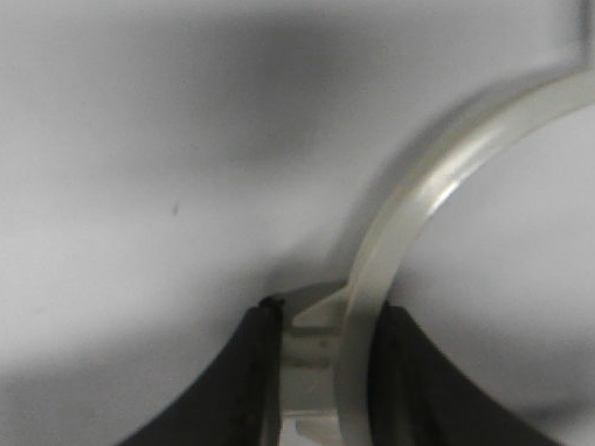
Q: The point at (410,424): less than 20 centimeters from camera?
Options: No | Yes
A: Yes
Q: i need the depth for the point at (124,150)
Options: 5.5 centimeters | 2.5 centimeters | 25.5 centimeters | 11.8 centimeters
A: 11.8 centimeters
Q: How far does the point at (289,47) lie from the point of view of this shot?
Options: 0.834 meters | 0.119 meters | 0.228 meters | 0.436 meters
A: 0.119 meters
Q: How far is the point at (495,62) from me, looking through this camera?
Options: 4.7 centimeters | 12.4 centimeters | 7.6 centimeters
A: 12.4 centimeters
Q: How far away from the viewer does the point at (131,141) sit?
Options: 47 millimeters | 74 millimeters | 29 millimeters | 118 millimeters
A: 118 millimeters
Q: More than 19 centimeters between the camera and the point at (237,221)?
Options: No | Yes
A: No
